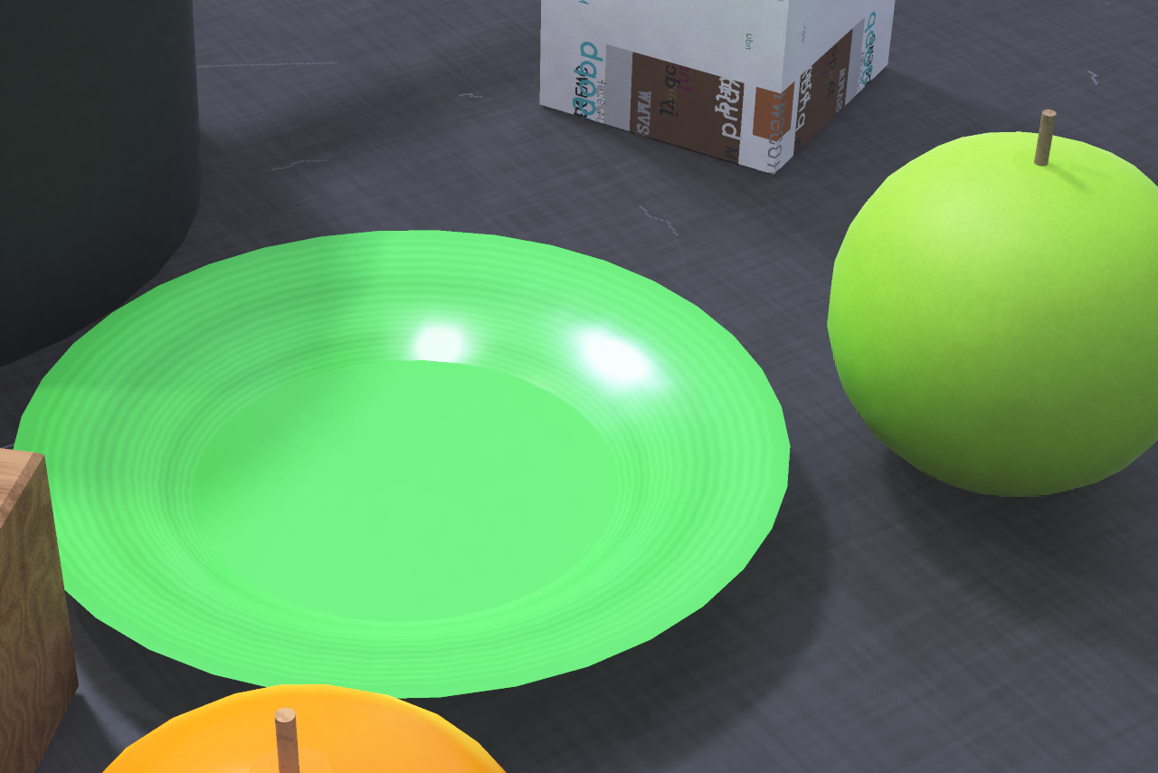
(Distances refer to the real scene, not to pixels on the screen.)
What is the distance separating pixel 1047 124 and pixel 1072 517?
3.04 inches

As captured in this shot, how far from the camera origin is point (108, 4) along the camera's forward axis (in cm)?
43.3

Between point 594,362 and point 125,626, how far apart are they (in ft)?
0.389

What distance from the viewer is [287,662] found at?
14.18 inches

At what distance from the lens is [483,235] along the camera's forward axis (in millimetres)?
467

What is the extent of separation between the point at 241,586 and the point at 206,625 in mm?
20

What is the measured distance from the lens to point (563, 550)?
1.314ft

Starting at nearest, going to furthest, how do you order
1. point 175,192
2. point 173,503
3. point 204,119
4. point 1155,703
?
point 1155,703, point 173,503, point 175,192, point 204,119

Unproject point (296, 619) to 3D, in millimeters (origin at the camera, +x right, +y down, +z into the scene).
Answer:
(-49, 40, 378)

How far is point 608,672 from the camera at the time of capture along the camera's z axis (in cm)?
38.1

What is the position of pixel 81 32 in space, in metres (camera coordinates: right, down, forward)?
(-0.097, -0.069, 0.428)

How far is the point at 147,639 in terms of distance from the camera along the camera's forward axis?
14.23 inches

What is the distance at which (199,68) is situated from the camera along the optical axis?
0.559 meters

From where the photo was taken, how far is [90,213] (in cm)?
45.1

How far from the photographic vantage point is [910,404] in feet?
1.298

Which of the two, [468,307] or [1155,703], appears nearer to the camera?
[1155,703]

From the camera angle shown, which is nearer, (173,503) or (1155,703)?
(1155,703)

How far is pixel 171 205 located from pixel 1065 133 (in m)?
0.219

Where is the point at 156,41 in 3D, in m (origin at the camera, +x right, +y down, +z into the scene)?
(-0.087, -0.072, 0.456)

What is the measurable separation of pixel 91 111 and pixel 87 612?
0.108m

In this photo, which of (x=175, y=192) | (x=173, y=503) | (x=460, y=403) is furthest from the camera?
(x=175, y=192)

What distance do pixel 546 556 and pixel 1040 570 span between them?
9.1 centimetres
